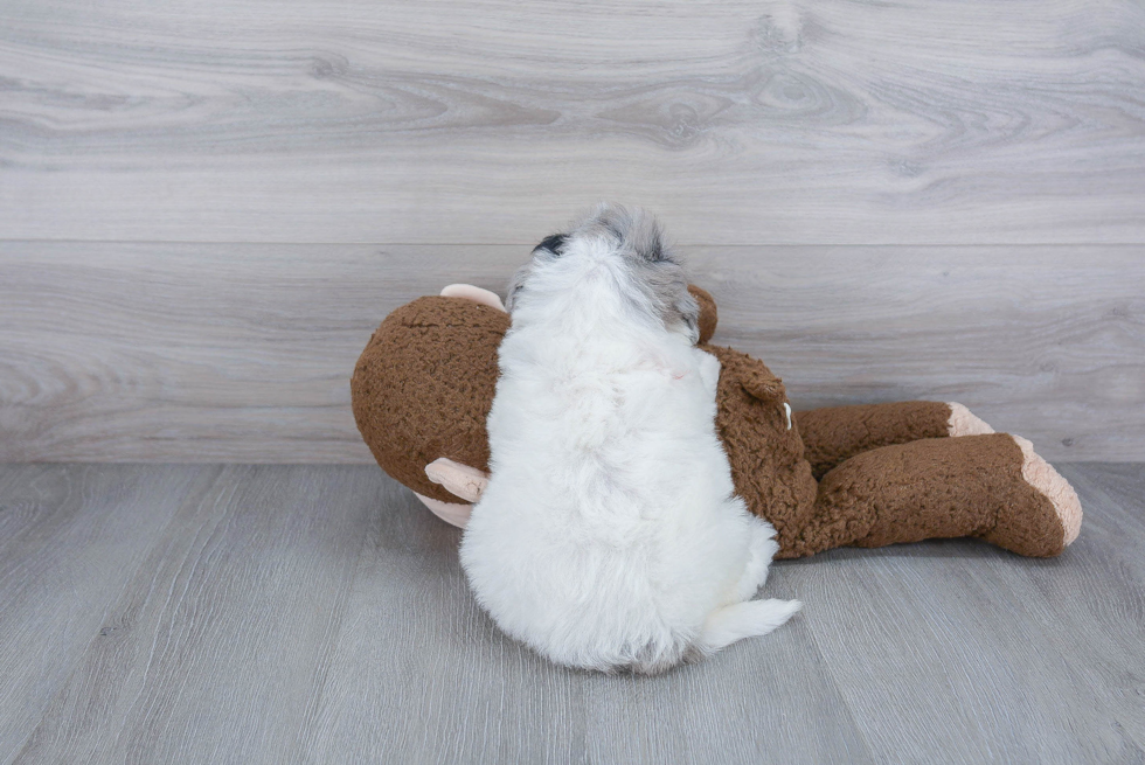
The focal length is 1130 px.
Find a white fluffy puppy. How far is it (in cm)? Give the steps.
Pixel: (612, 465)
Edge pixels: (584, 220), (637, 668)
Apparent size = sqrt((637 - 584)**2 + (668 - 220)**2) = 451 px
Physical size ~ 25.2 cm
Depth = focal length * physical size / apparent size = 1130 * 25.2 / 451 = 63.1 cm
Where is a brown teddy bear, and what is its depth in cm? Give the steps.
Pixel: (754, 431)
Edge pixels: (356, 378), (1081, 513)
Apparent size = sqrt((1081 - 356)**2 + (513 - 378)**2) = 737 px
Physical size ~ 46.9 cm
Depth = focal length * physical size / apparent size = 1130 * 46.9 / 737 = 71.9 cm
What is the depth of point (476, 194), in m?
0.79
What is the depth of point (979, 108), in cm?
78.0
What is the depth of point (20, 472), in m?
0.86
